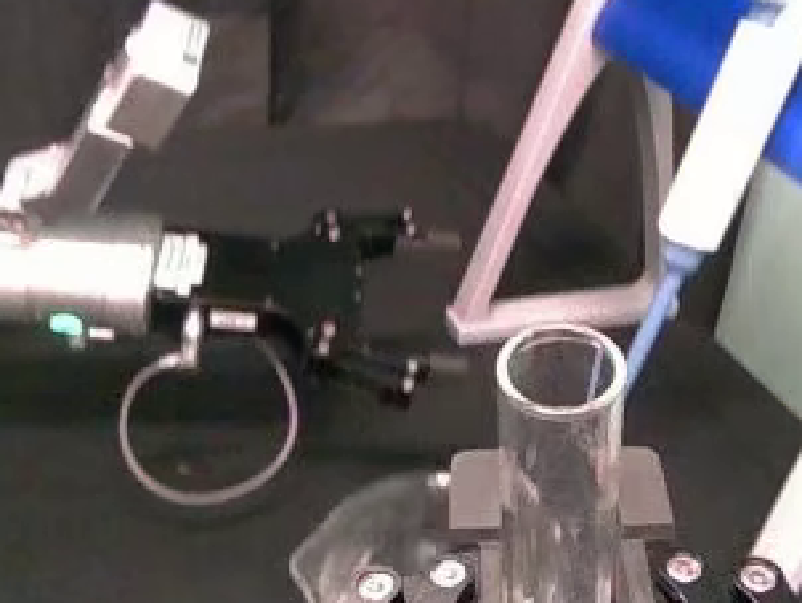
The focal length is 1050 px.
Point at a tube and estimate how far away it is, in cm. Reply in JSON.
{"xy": [559, 436], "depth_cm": 13.2}
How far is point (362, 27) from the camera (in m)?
0.942
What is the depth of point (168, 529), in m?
0.495
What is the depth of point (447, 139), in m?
0.960
